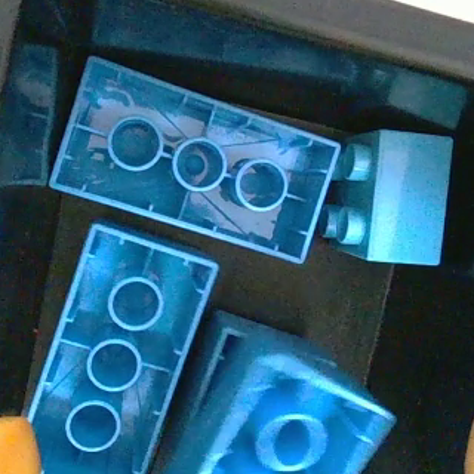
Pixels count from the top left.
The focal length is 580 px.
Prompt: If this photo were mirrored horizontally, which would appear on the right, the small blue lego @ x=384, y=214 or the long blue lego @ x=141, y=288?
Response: The long blue lego.

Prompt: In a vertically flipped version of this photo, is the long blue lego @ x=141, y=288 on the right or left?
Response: Left.

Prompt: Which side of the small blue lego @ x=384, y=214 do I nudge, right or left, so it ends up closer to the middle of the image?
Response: Right.

